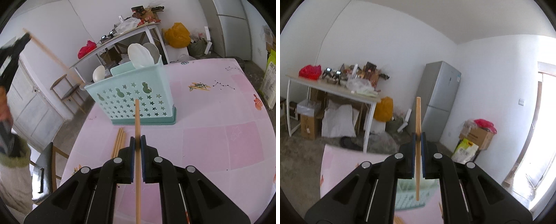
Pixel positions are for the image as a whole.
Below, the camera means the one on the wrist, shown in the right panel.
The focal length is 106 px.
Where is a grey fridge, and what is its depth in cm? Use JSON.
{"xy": [438, 101], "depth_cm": 198.9}
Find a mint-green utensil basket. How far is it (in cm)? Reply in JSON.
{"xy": [407, 196], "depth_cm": 22.5}
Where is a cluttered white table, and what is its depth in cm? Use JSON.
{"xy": [334, 88], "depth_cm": 67.9}
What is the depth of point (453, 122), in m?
2.119
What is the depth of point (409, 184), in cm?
25.9
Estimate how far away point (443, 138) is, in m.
2.253
